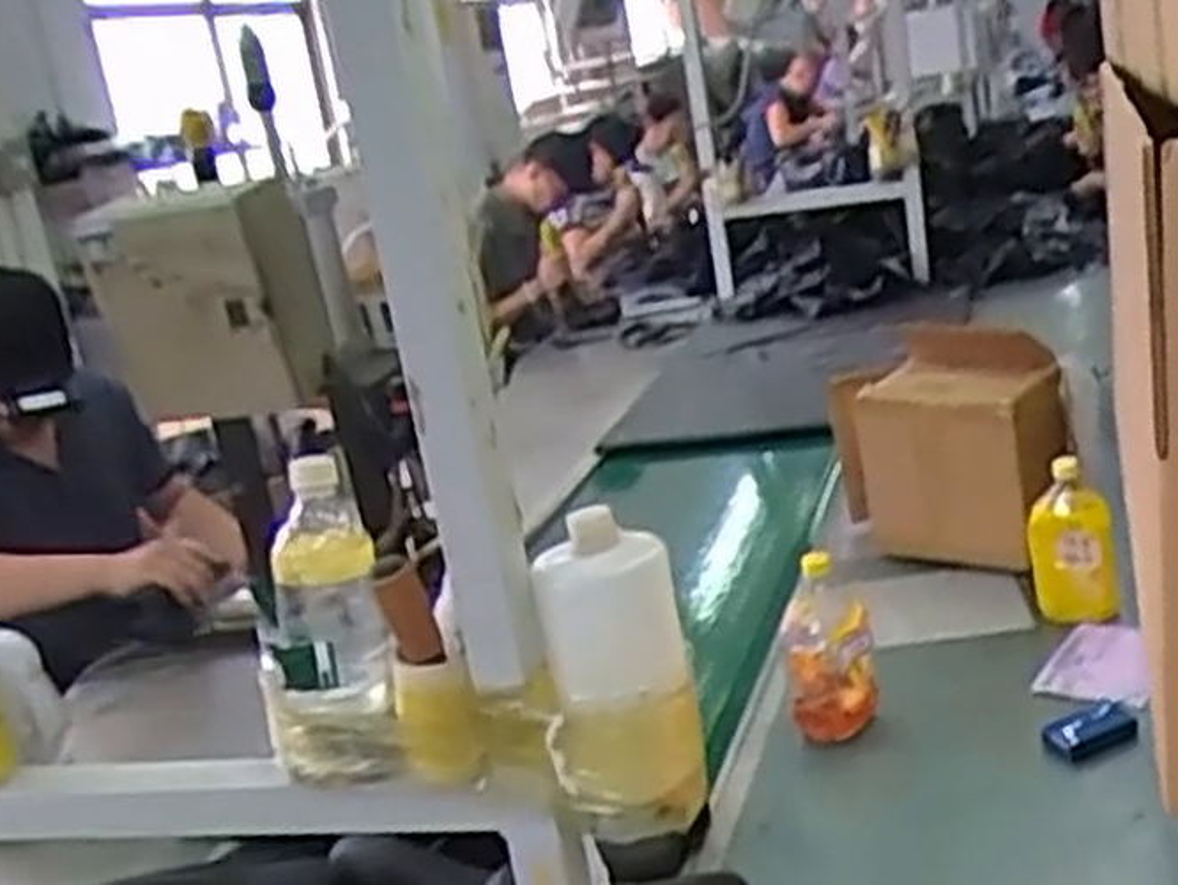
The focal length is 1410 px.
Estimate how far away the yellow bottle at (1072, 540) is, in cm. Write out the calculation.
Endpoints: (1061, 455), (1079, 624)
Physical size ≈ 20.6 cm
Apparent size = √((1079 − 1061)² + (624 − 455)²) = 170 px
Depth = focal length × physical size / apparent size = 1410 × 20.6 / 170 = 170.9 cm
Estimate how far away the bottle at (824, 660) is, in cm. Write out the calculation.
Endpoints: (814, 549), (841, 743)
Physical size ≈ 21.3 cm
Apparent size = √((841 − 814)² + (743 − 549)²) = 196 px
Depth = focal length × physical size / apparent size = 1410 × 21.3 / 196 = 153.2 cm
